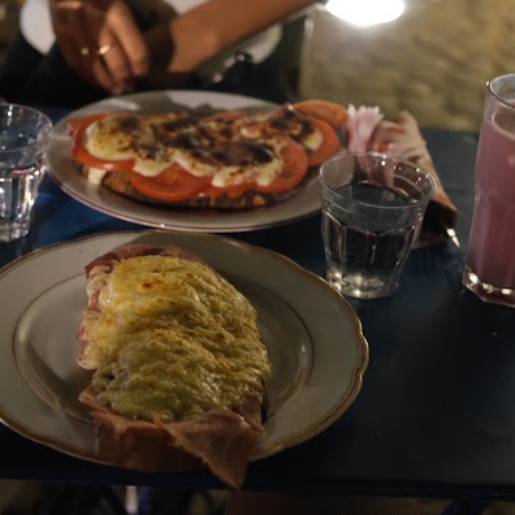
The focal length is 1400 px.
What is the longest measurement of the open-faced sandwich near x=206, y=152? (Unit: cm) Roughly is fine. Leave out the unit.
21

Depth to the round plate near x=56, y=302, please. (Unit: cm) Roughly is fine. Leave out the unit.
95

